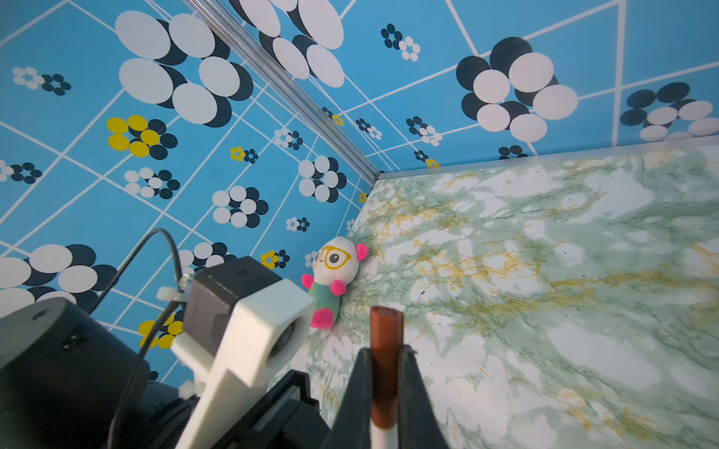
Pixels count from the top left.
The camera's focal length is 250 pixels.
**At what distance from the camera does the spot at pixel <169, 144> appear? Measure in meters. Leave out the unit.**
0.512

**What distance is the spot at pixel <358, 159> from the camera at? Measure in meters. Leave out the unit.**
0.763

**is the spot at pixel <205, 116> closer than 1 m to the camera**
yes

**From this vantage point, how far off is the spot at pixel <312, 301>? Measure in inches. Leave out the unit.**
4.6

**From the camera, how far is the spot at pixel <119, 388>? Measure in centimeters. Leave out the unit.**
13.4

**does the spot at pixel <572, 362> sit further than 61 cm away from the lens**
no

